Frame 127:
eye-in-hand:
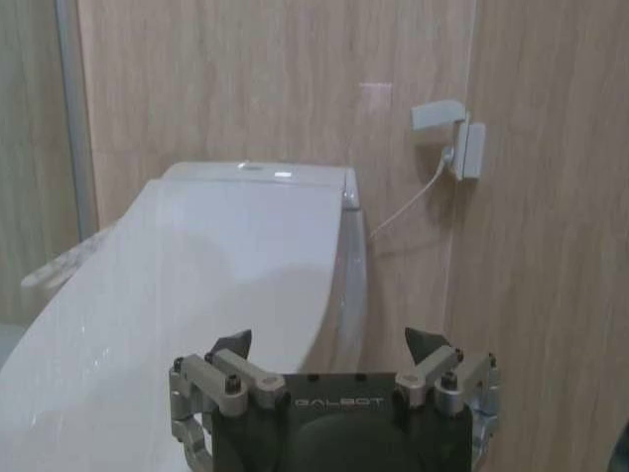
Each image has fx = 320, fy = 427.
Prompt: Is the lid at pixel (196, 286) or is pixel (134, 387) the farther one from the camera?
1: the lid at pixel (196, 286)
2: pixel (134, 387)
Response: 1

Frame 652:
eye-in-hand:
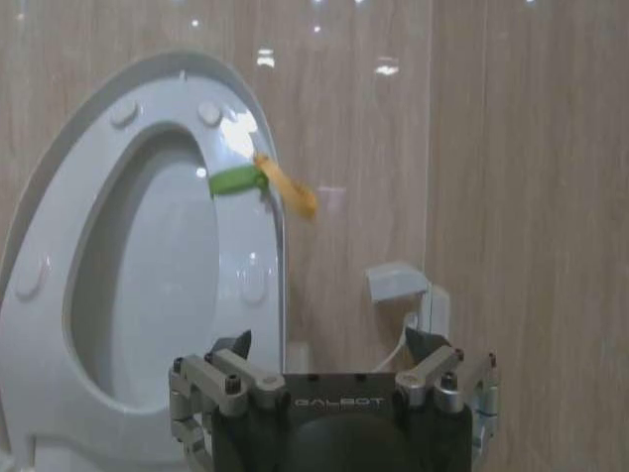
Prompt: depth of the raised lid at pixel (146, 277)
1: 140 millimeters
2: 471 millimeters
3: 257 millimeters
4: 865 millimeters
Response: 2

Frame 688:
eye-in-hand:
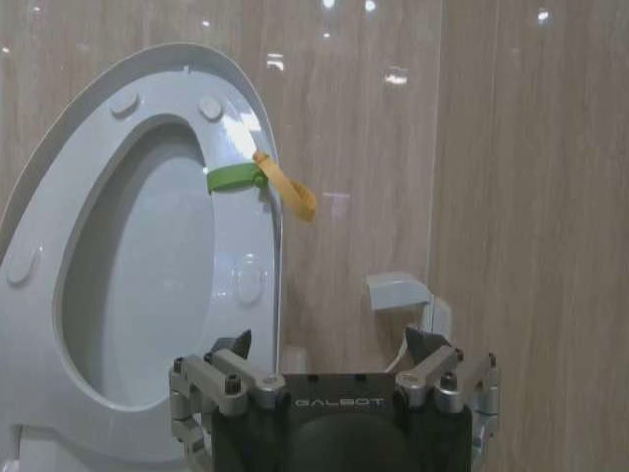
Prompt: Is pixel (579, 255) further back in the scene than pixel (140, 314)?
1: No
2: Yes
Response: 1

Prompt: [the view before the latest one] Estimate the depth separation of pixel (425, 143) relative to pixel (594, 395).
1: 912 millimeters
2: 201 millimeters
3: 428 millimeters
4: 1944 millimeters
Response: 3

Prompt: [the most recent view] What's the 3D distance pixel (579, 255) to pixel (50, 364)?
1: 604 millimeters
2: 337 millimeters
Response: 1

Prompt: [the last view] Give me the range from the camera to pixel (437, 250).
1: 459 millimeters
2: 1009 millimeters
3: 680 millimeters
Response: 3

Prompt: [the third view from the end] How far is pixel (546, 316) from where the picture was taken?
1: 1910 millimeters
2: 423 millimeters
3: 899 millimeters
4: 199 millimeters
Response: 2

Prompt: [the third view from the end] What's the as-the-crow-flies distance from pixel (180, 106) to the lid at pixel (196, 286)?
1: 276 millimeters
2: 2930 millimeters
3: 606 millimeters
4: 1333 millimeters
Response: 3

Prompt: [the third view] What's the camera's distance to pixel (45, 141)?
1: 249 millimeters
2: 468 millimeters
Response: 2

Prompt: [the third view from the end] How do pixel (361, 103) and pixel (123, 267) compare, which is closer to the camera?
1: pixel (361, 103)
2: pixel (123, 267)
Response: 2

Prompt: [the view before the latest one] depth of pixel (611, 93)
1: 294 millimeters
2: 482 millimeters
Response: 1

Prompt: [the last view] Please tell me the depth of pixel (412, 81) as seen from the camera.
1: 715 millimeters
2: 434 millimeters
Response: 1

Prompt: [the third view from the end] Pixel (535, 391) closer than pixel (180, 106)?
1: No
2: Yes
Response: 2

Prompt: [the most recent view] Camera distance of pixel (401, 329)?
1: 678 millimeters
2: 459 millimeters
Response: 1

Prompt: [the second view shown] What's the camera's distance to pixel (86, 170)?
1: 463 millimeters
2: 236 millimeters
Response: 1

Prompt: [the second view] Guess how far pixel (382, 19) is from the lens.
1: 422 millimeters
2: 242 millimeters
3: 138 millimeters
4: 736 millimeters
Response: 4

